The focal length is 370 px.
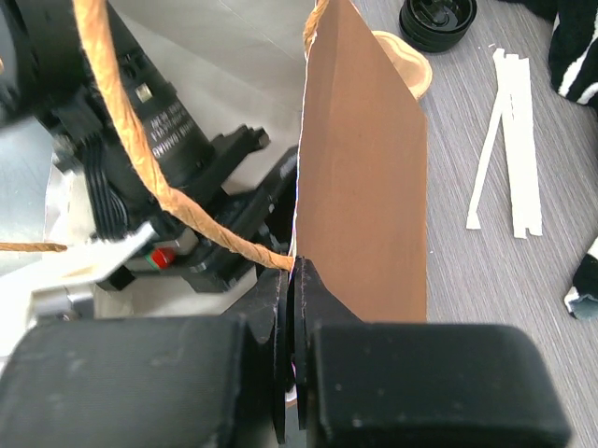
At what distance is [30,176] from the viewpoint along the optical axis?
45.5 cm

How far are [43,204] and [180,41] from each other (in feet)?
1.022

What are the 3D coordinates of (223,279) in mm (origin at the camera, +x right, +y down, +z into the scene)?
(-34, 25, 161)

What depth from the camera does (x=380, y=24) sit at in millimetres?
505

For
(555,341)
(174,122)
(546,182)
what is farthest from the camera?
(546,182)

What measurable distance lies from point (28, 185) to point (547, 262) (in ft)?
2.052

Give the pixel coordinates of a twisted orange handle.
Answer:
[176,202]

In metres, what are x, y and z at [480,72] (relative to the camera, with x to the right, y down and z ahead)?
(0.238, -0.200, 0.479)

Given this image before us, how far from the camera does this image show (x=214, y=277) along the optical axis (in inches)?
6.21

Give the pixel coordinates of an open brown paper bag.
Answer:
(363, 188)

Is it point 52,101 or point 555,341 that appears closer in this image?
point 52,101

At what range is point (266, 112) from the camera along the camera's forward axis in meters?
0.343

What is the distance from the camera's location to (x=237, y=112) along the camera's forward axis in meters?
0.328

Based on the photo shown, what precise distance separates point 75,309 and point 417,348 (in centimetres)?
17.0

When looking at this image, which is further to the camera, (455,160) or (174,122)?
(455,160)

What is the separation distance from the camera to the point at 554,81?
1.524 feet

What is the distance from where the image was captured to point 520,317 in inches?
15.43

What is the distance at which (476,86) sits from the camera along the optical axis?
0.474 metres

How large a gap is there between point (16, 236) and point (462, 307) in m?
0.523
